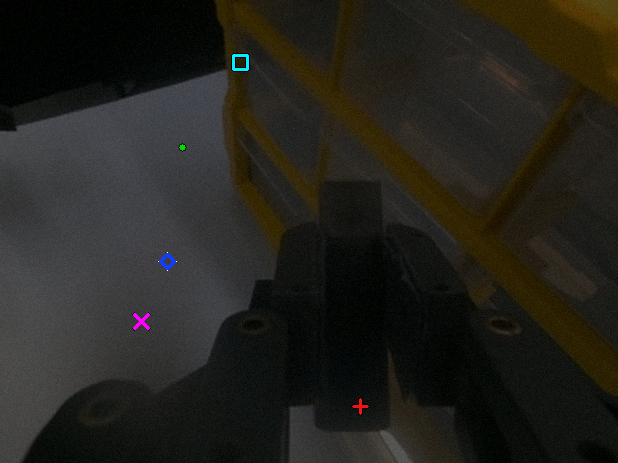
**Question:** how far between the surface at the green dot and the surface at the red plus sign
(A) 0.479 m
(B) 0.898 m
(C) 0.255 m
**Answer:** A

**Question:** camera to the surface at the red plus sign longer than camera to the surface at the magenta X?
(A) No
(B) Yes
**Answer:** A

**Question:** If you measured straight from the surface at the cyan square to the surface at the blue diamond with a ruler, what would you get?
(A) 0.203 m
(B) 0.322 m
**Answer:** A

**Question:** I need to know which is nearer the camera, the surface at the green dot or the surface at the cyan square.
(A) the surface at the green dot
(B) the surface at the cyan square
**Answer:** B

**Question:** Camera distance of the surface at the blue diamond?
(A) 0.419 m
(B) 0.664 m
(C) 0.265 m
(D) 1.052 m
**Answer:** A

